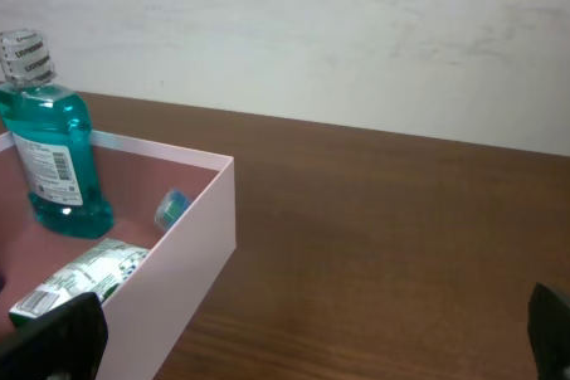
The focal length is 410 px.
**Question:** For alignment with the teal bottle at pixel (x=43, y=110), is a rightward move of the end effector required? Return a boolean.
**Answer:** false

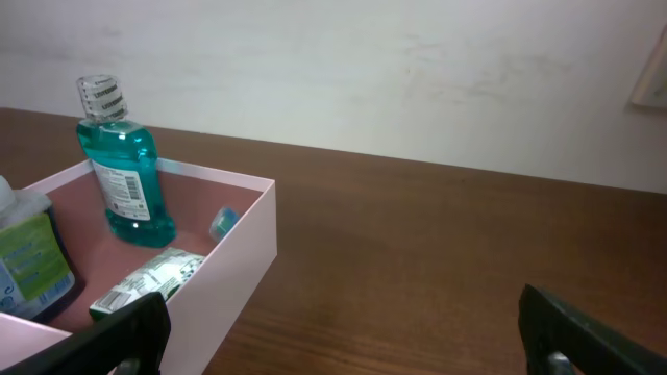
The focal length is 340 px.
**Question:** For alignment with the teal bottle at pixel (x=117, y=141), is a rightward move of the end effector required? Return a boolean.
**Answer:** false

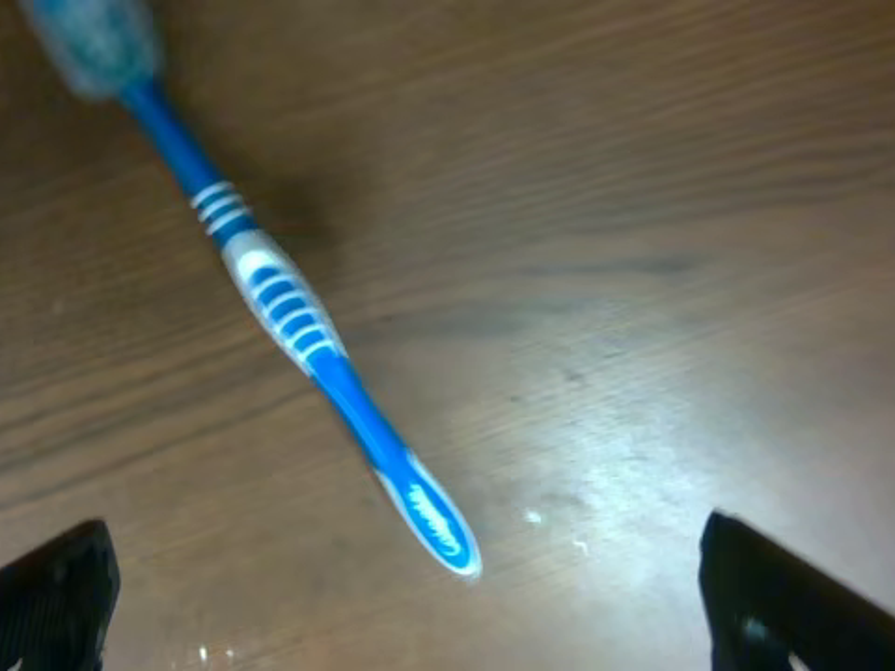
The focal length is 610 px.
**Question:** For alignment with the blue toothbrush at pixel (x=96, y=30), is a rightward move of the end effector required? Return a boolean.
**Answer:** false

